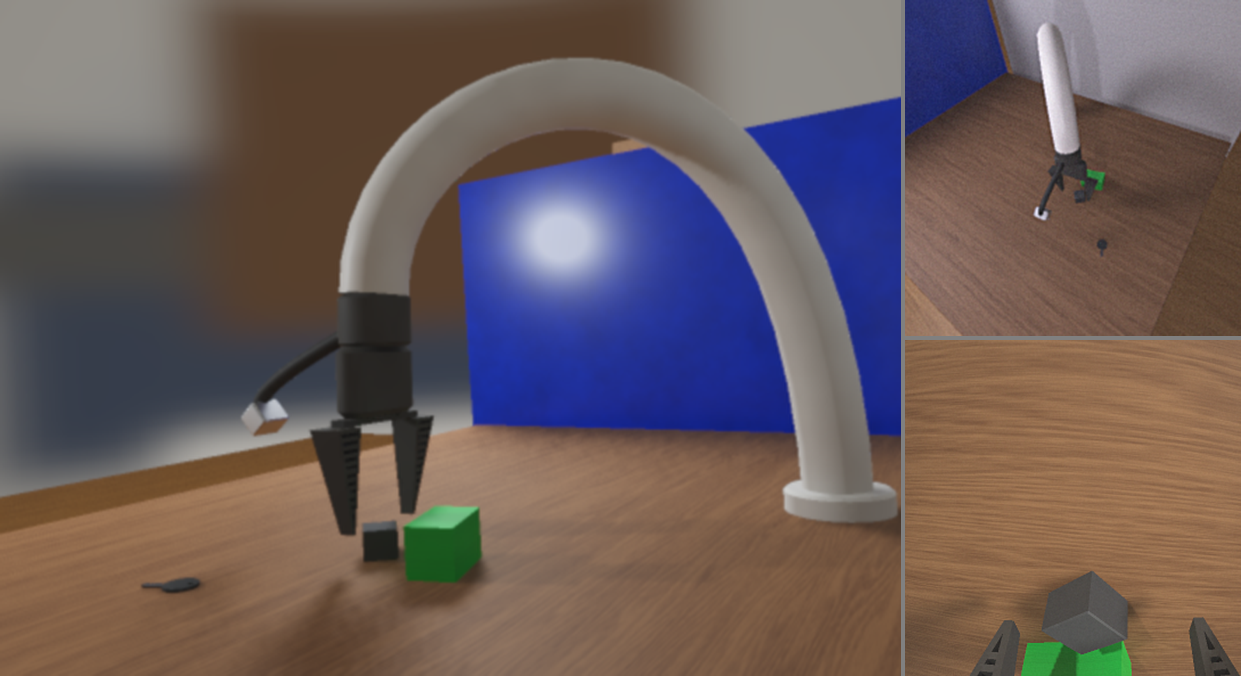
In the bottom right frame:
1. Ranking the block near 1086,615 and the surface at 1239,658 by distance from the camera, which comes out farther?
The surface at 1239,658 is farther.
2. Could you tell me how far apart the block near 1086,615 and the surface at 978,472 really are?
0.073 metres
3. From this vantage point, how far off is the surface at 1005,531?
Approximately 0.135 metres.
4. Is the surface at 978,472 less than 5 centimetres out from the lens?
no
